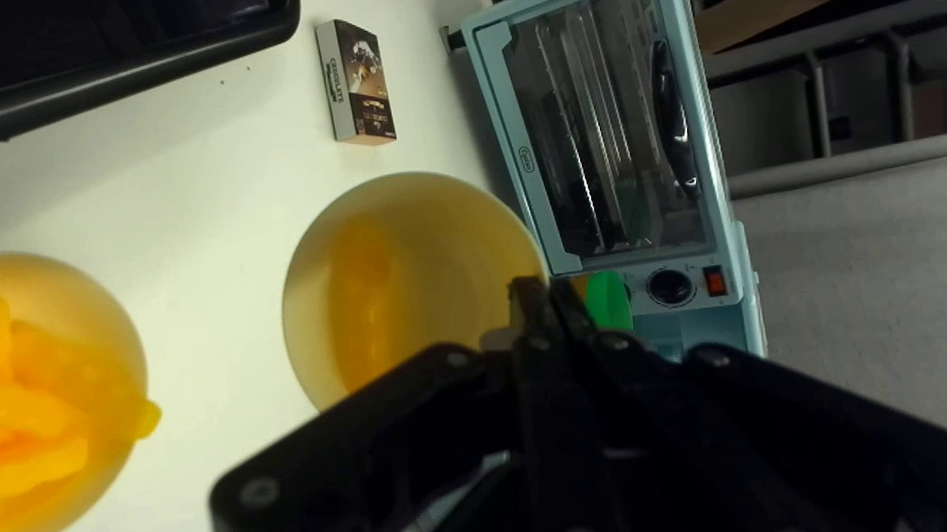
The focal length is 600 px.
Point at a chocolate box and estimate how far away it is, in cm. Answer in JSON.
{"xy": [362, 80], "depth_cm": 39.4}
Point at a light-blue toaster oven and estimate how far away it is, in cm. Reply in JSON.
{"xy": [606, 133], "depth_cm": 56.2}
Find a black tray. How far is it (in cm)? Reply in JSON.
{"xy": [102, 76], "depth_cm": 22.8}
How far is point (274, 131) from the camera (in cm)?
33.7
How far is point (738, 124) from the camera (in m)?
2.49
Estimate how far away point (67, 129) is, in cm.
23.1
